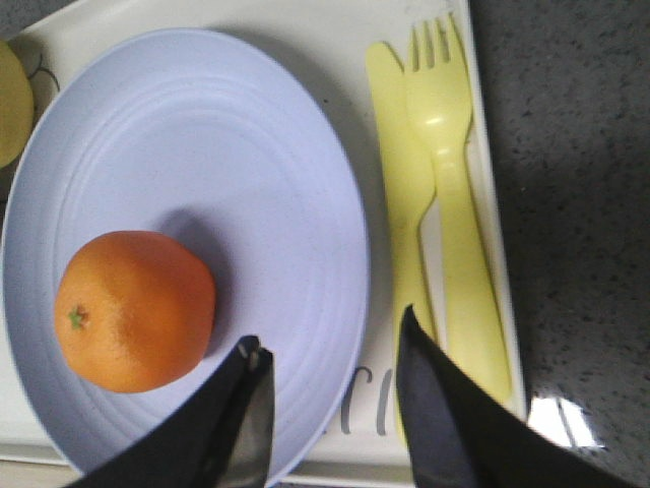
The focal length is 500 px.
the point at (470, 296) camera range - 19.3 centimeters
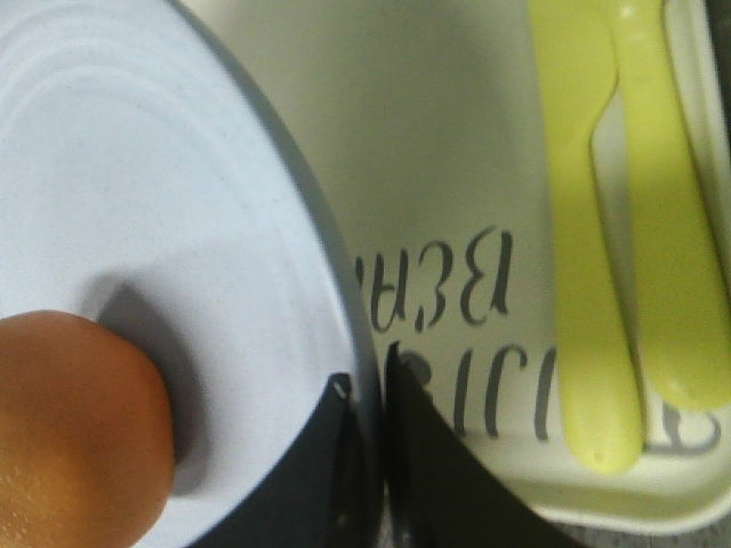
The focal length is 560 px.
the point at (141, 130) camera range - 14.5 centimeters
